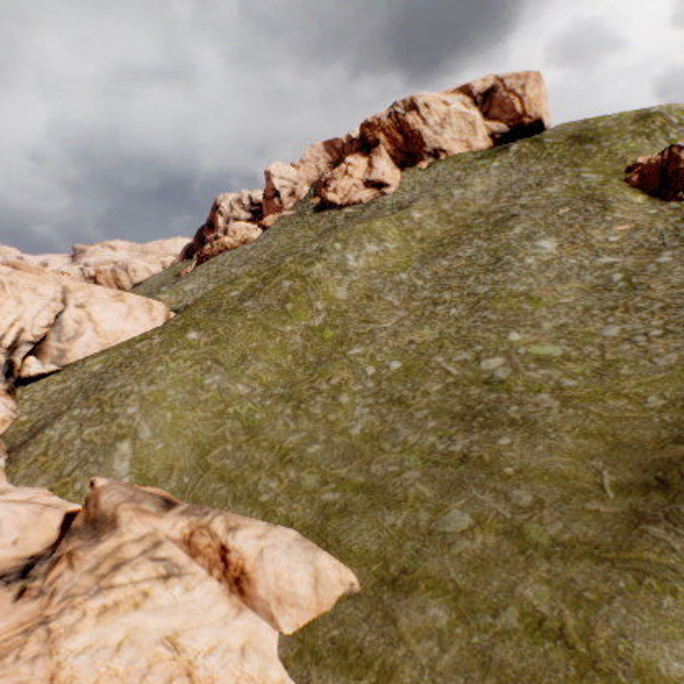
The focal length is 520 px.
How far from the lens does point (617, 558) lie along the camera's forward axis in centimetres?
1521

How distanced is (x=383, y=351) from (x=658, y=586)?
21.9m

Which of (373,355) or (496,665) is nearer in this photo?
(496,665)

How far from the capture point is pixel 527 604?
14480 mm

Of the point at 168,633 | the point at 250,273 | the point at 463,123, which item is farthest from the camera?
the point at 463,123

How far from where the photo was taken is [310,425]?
92.6 ft

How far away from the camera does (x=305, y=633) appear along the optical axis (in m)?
15.3

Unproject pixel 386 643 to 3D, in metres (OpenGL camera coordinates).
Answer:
(1.08, -7.94, -14.28)

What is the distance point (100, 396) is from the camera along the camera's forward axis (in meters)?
30.0

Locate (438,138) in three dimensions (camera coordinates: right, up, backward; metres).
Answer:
(13.57, 29.58, -78.10)

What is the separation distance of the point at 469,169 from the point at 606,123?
696 inches

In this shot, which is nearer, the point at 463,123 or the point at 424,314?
the point at 424,314

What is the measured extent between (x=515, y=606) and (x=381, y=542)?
512 cm

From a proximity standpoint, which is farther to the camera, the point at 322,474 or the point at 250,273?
the point at 250,273

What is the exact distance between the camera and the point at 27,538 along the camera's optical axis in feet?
65.4

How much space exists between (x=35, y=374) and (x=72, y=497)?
17.0 metres

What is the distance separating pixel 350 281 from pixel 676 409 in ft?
85.6

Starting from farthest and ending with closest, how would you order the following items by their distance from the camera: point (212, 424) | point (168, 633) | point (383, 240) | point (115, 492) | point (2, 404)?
point (383, 240), point (2, 404), point (212, 424), point (115, 492), point (168, 633)

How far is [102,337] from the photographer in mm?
41320

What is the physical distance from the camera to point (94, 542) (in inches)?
657

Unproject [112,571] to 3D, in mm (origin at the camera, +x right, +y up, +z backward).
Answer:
(-7093, -7063, -15485)

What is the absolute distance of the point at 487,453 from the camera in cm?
2224

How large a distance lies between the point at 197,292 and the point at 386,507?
49762 millimetres
